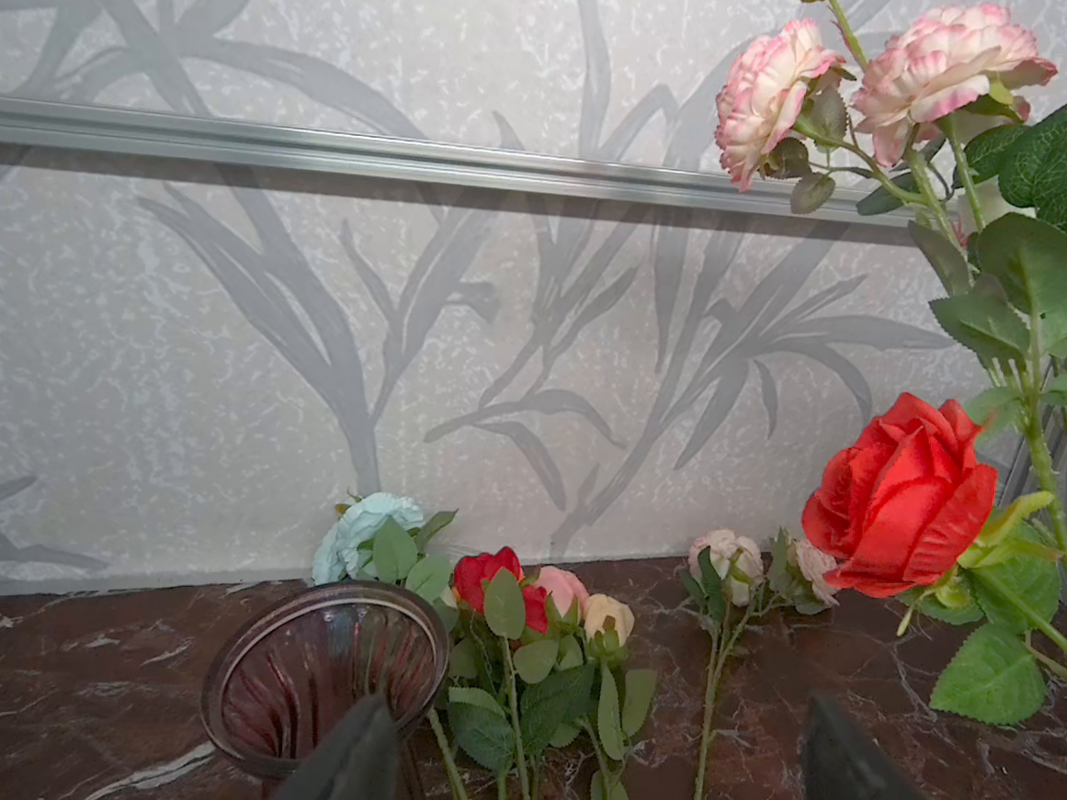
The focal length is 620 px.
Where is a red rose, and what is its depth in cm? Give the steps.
Location: (897, 512)
Opposite edges: (840, 561), (978, 433)
Span in the image = sqrt((978 - 840)^2 + (561 - 433)^2) = 188 px
Physical span: about 7.0 cm
Distance from the camera = focal length * physical span / span in the image = 620 * 7.0 / 188 = 23.1 cm
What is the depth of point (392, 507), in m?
0.536
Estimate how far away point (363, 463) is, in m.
0.630
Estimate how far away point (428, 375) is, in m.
0.614
